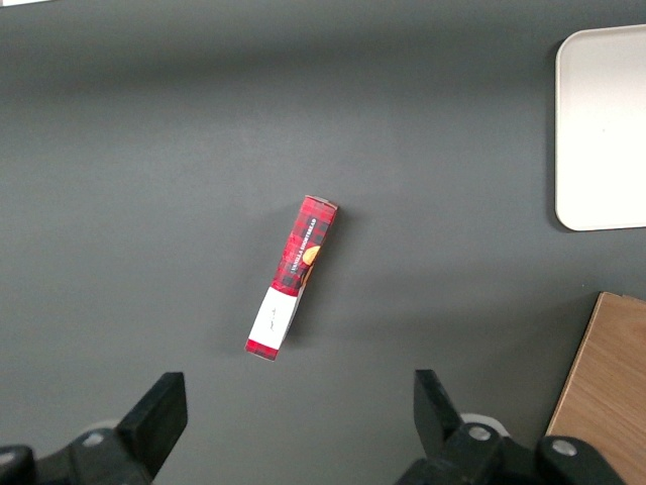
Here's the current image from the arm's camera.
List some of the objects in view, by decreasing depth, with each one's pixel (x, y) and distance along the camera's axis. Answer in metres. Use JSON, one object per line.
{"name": "white plastic tray", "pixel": [601, 74], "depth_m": 0.511}
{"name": "red plaid box", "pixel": [275, 316], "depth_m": 0.486}

